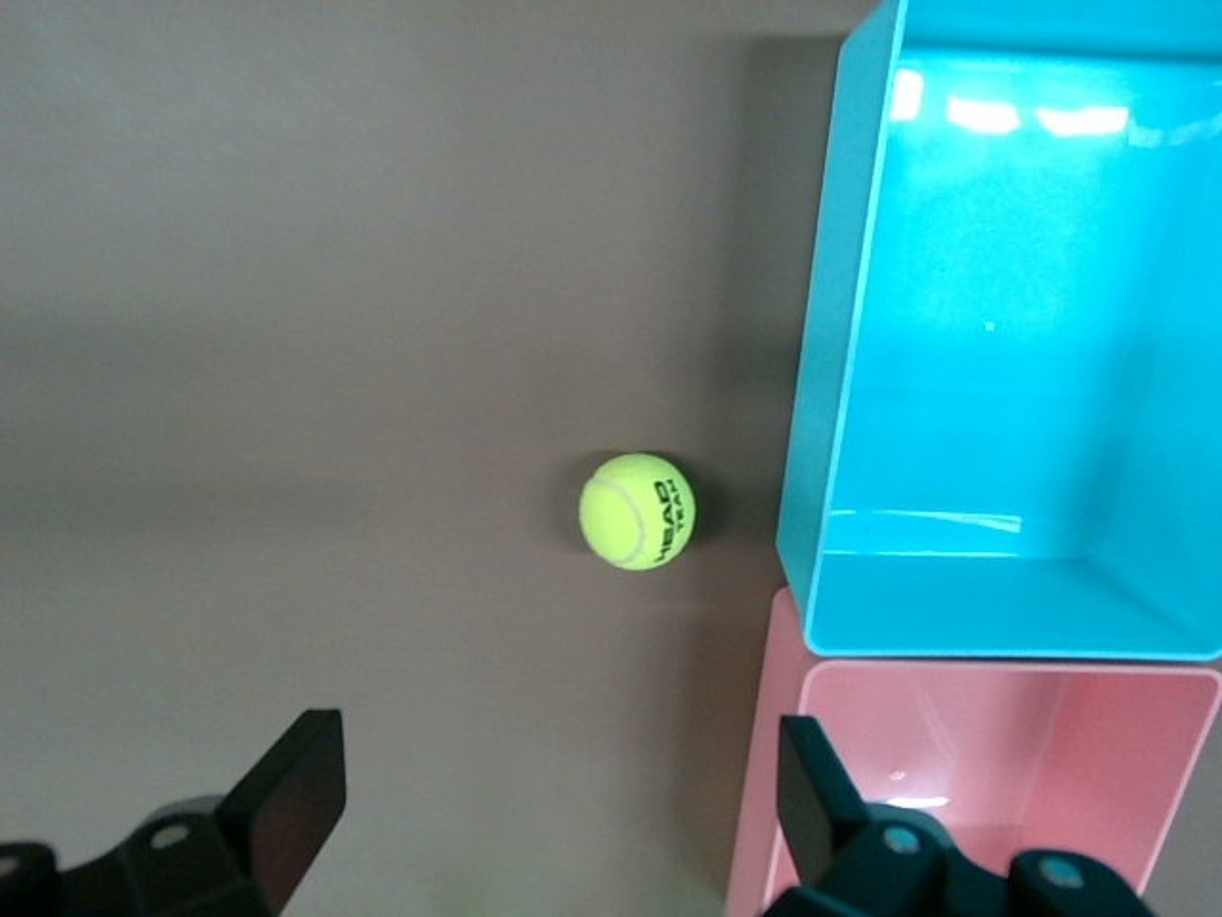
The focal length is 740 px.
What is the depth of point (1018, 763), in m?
0.54
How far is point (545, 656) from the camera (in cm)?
49.5
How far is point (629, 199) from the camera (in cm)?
39.8
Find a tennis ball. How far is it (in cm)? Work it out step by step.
Position in the image: (638, 505)
Opposite edges: (596, 470), (679, 553)
Span in pixels = sqrt((679 - 596)**2 + (553 - 470)**2) = 117 px
Actual span ~ 6.5 cm
Depth = focal length * actual span / span in pixels = 740 * 6.5 / 117 = 41.1 cm
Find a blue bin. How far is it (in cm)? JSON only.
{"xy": [1003, 476], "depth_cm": 46.6}
